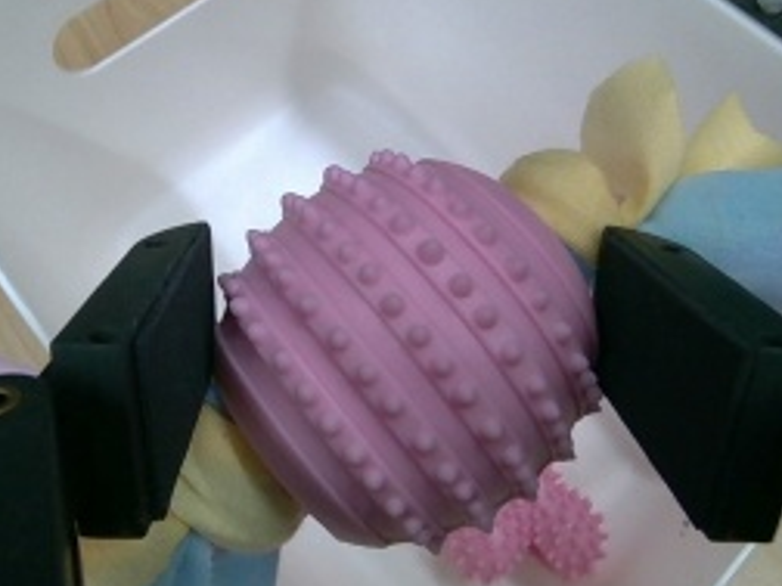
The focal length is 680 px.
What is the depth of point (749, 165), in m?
0.107
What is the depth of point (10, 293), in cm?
13.2
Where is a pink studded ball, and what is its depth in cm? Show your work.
Location: (408, 333)
Edges: (279, 221), (538, 480)
Size in pixels = √((538 − 279)² + (480 − 221)²) = 366 px
Real size ≈ 4.8 cm
Depth = focal length × real size ÷ size in pixels = 680 × 4.8 ÷ 366 = 8.9 cm
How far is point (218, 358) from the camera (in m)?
0.094
